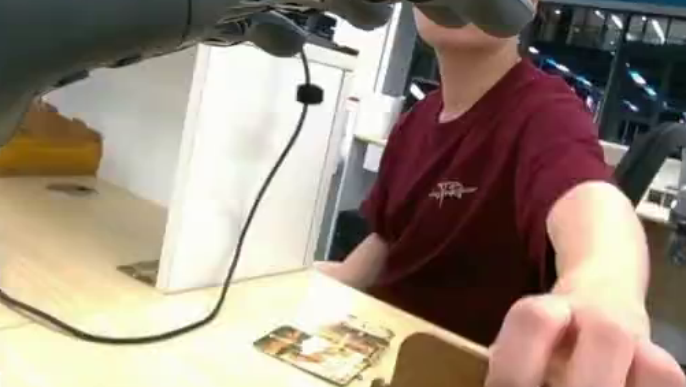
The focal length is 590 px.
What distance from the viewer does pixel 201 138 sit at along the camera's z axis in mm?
512

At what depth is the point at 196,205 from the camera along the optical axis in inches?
20.99

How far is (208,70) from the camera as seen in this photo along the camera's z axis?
19.56 inches

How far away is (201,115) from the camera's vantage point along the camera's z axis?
0.504 m
